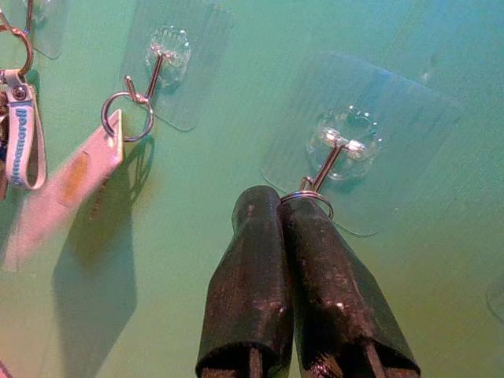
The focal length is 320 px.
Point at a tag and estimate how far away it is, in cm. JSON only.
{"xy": [25, 161], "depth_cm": 20.9}
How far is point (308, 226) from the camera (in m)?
0.074
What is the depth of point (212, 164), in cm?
15.6
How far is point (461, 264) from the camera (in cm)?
11.2
